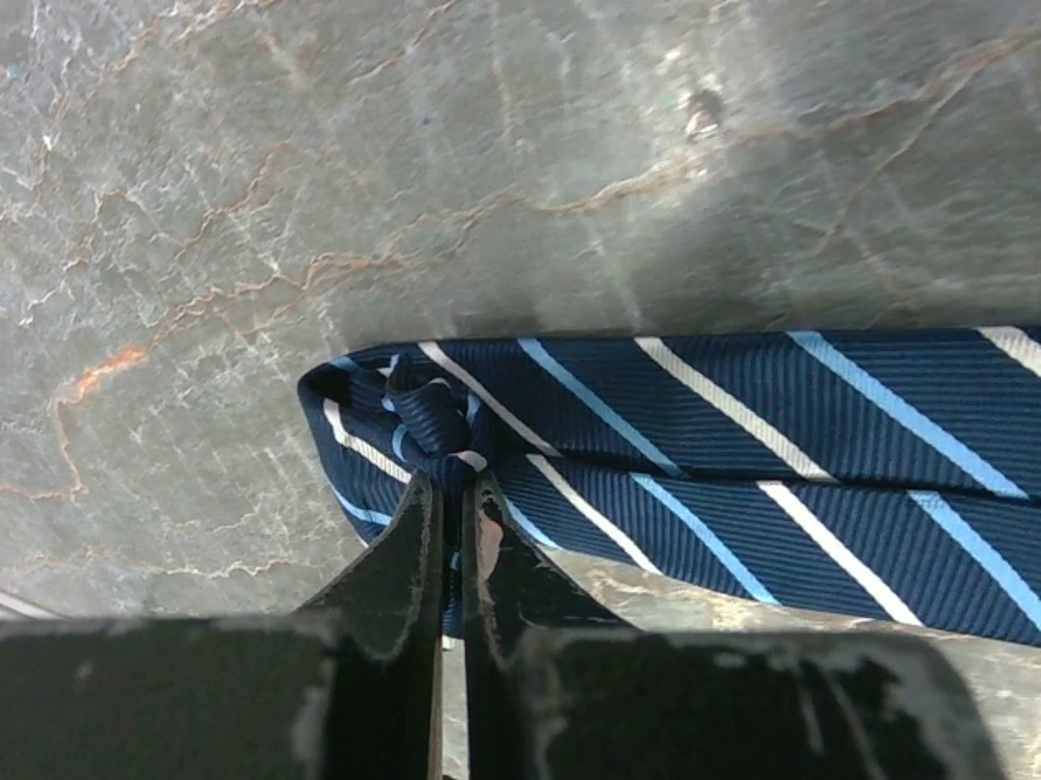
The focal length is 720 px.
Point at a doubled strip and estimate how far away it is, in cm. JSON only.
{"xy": [771, 487], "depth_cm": 12.8}
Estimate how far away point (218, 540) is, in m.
0.254
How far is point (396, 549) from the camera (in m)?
0.099
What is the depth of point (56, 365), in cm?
25.3
